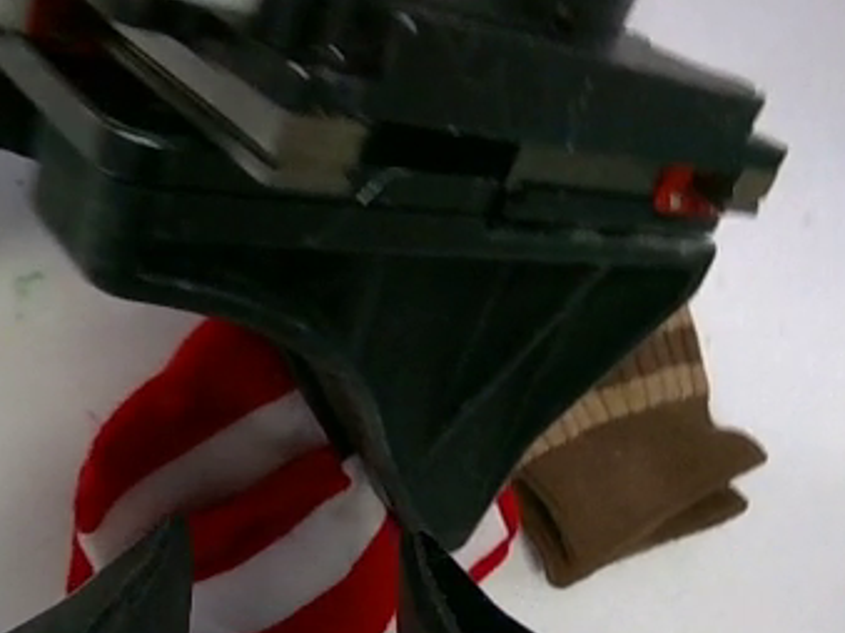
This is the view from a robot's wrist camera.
1. Does nudging the red-and-white sock at (220, 444) toward the left edge of the picture mean closing in on the brown sock at (636, 469) sideways?
no
2. A pointer held at the brown sock at (636, 469) should indicate the red-and-white sock at (220, 444). Which way in the image does it aim horizontally, right or left?
left
